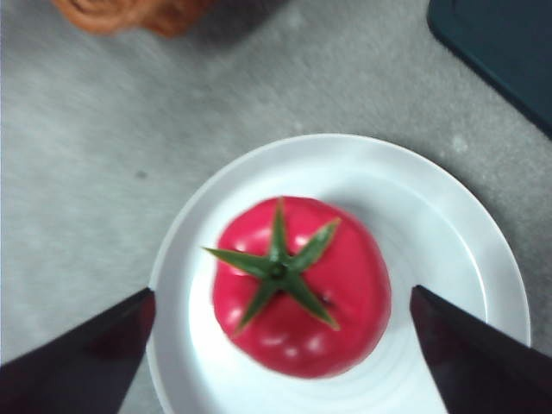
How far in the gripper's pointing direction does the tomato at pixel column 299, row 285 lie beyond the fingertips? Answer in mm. 28 mm.
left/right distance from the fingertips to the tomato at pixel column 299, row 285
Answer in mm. Right: 6 mm.
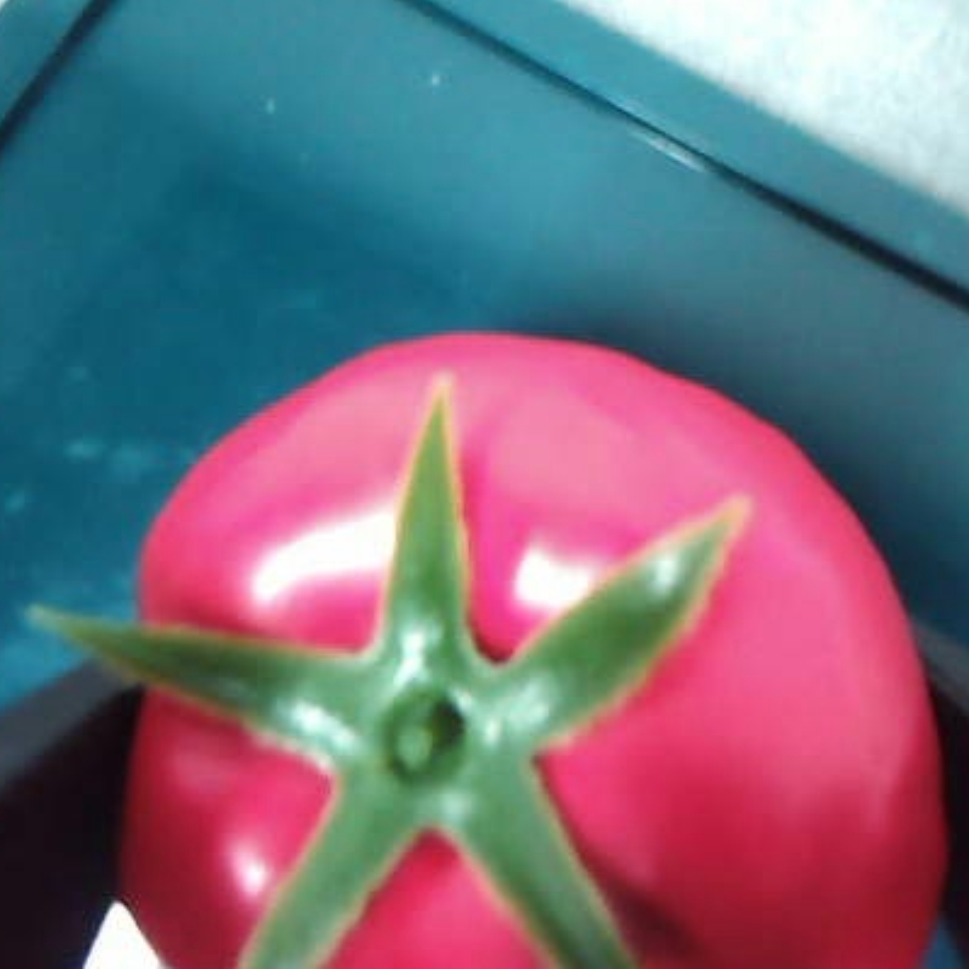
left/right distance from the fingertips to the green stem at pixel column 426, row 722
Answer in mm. Left: 8 mm.
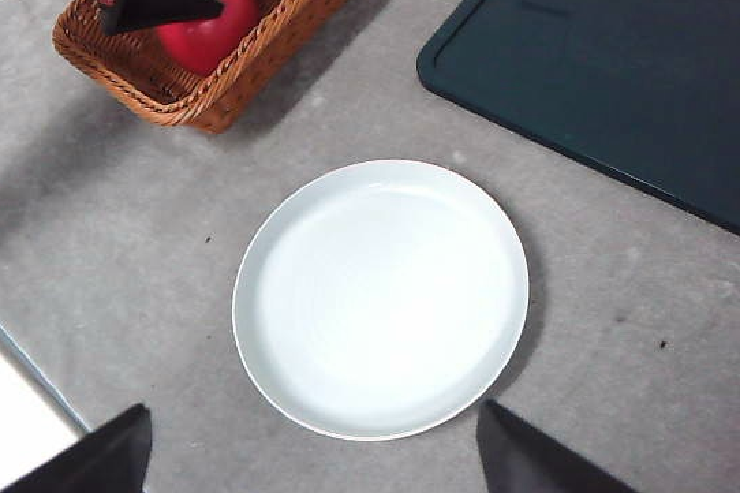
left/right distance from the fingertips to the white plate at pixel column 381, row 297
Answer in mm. Right: 43 mm.
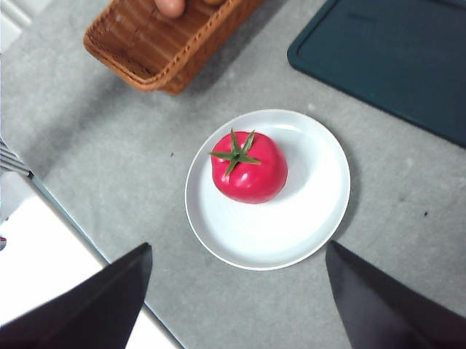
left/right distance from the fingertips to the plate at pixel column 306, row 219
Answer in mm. Right: 70 mm.
